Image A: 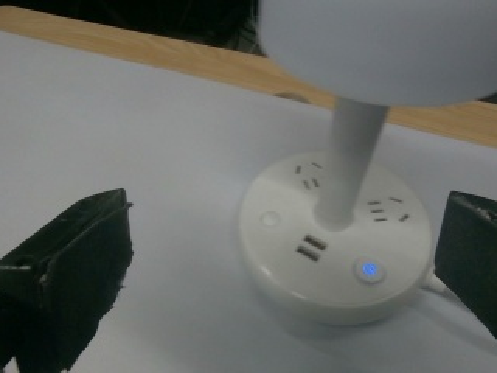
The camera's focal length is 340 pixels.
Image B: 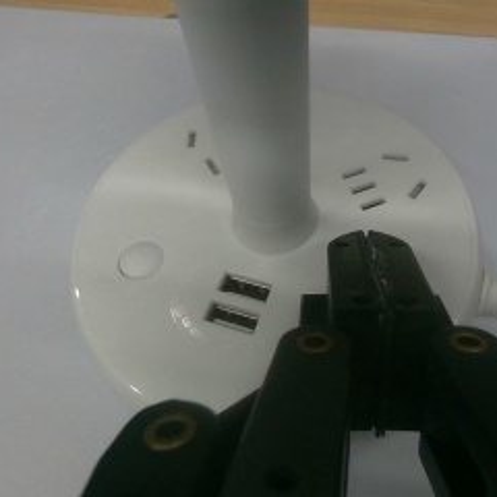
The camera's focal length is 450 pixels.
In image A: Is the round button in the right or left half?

right

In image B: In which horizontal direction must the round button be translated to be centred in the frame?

right

